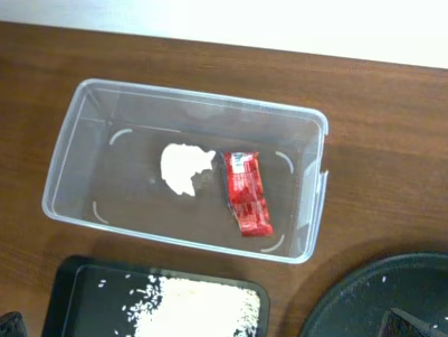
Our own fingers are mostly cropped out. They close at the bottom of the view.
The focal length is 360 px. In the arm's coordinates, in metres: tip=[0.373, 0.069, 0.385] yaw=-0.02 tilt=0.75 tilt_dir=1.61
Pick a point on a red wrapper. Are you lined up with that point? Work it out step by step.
Red wrapper: pixel (246, 200)
Spot straight below the gripper: (223, 314)
Error right in the image ≈ 0.033 m
Error up in the image ≈ 0.150 m
Image right, in the arm's axes = (cos(yaw), sin(yaw)) = (cos(-0.02), sin(-0.02)) = (1.000, -0.020)
Image up, in the arm's axes = (-sin(yaw), cos(yaw)) = (0.020, 1.000)
Move = error right × image right + error up × image up = 0.033 × (1.000, -0.020) + 0.150 × (0.020, 1.000) = (0.036, 0.149) m
Target = tip + move = (0.373, 0.069) + (0.036, 0.149) = (0.409, 0.218) m
Distance to move = √(0.036² + 0.149²) = 0.153 m
Lined up (within 0.02 m)? 0.153 ≥ 0.02, so no
